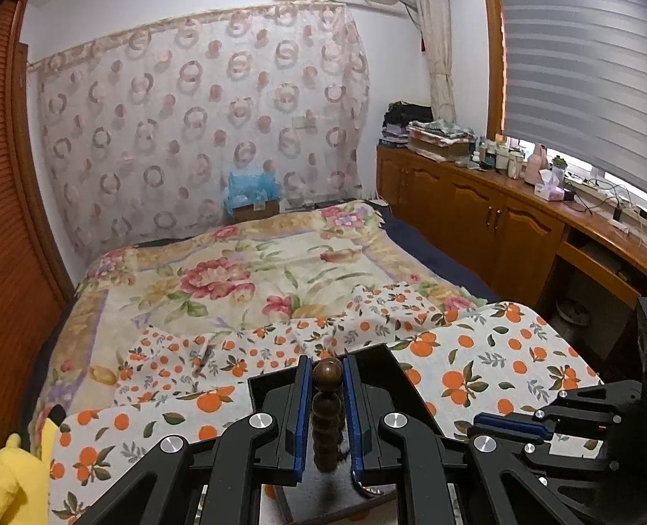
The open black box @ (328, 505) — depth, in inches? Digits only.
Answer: 6
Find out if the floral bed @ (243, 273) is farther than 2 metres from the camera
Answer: No
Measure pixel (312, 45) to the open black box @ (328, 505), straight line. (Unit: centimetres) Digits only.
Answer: 219
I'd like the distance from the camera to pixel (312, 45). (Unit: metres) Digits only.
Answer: 1.58
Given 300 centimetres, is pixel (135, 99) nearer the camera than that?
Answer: Yes
